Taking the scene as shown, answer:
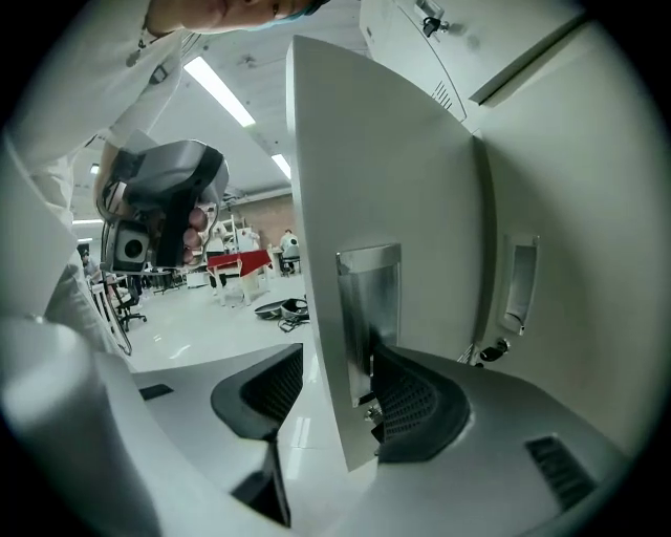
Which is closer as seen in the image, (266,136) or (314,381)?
(314,381)

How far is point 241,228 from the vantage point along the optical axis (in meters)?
4.87

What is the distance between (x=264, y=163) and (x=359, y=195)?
429.9cm

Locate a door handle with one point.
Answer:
(519, 283)

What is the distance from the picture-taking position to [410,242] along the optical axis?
0.10 m

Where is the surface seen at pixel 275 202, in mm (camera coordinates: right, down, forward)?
(-1970, -2078, 4726)

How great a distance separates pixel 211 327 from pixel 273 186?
4509mm

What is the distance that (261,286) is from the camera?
3144mm

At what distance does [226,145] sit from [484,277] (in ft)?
12.48

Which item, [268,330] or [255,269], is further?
[255,269]

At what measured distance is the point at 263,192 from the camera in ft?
15.19

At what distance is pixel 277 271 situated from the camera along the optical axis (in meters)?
4.42

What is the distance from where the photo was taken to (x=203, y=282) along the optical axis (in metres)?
3.79

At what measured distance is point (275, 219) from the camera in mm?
4835

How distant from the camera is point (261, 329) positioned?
58.57 inches

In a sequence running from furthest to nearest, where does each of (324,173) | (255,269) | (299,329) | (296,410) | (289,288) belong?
(289,288) > (255,269) > (299,329) > (296,410) > (324,173)

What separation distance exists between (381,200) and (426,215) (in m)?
0.05

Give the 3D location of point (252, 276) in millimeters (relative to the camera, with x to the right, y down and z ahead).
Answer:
(-1682, 175, 2956)

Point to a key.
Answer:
(492, 353)
